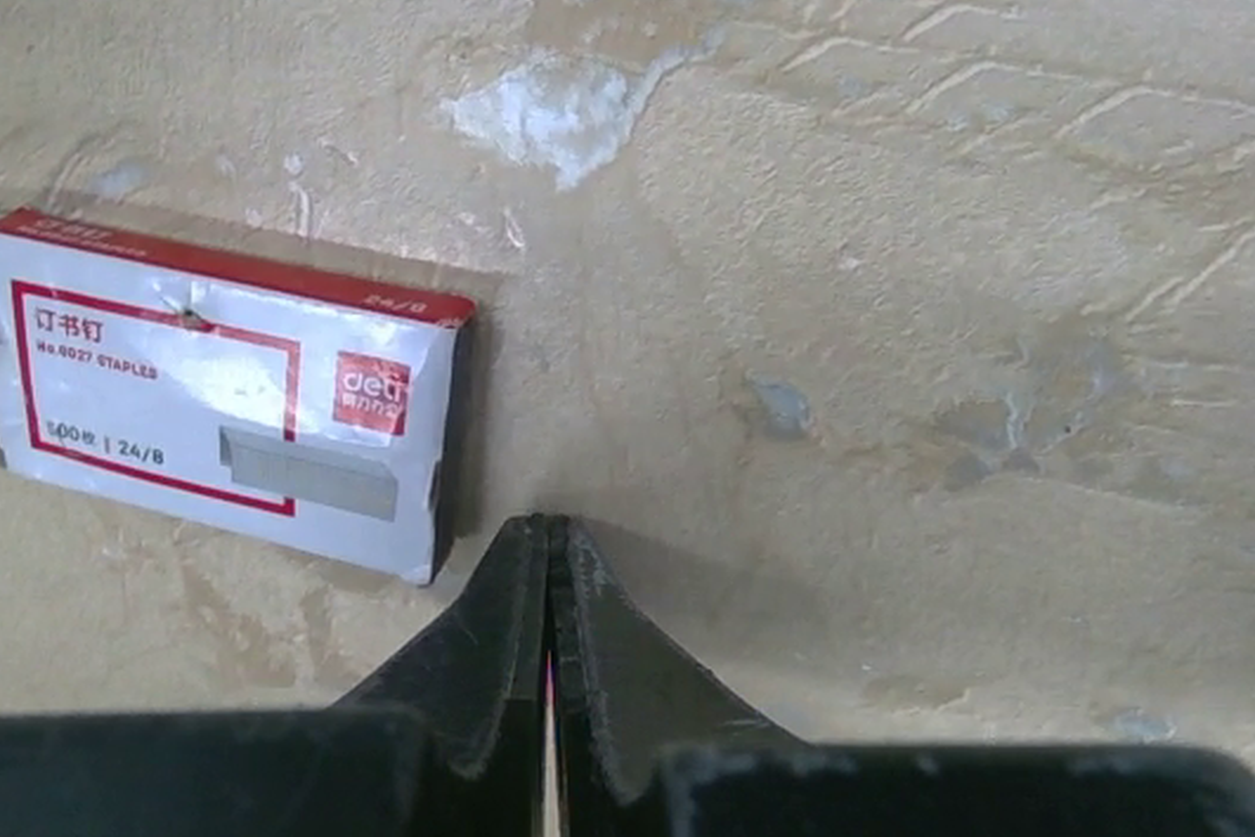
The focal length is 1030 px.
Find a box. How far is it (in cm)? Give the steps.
Location: (218, 386)
Opposite edges: (183, 515), (235, 253)
Size in the image = sqrt((235 - 183)**2 + (515 - 253)**2) = 267 px
Actual size ~ 3.9 cm
Distance = focal length * actual size / size in the image = 1030 * 3.9 / 267 = 15.0 cm
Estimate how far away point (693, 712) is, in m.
0.08
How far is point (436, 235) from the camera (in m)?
0.14
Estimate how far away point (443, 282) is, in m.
0.14
